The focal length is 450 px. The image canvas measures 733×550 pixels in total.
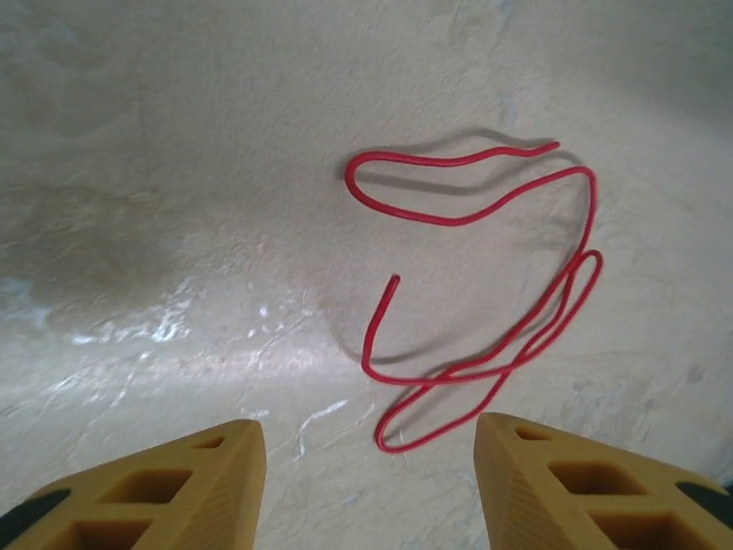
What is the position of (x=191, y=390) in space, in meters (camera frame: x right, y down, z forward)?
(-0.054, 0.037, 0.141)

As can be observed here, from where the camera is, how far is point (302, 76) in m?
0.132

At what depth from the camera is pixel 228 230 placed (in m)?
0.133

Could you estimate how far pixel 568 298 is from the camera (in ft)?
0.732

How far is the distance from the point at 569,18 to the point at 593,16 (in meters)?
0.015

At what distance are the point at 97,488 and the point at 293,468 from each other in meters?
0.112

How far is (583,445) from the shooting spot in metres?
0.075

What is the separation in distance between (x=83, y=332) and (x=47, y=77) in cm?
6.5

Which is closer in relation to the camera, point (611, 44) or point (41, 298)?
point (41, 298)

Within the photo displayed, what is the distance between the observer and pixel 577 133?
0.195m

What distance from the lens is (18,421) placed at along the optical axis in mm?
119

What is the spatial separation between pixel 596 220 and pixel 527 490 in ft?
0.611

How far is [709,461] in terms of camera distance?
1.249ft

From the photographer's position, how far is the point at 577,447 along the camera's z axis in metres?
0.074

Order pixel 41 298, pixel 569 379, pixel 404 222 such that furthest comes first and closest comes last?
pixel 569 379 → pixel 404 222 → pixel 41 298

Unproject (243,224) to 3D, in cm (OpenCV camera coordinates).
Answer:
(-3.6, -1.5, 13.5)

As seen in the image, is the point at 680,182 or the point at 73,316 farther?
the point at 680,182
